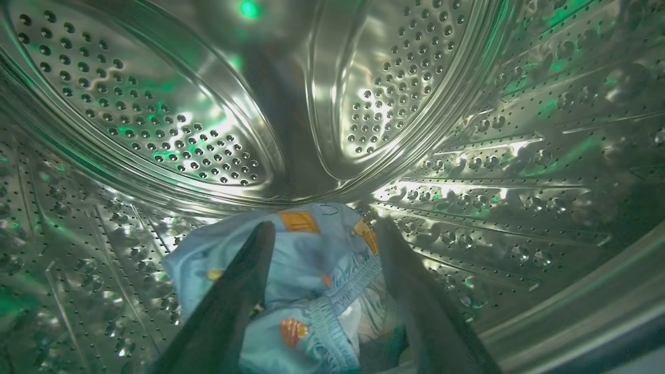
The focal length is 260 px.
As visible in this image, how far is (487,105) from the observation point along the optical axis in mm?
263

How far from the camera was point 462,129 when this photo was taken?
0.282 metres

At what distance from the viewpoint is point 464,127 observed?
0.280m
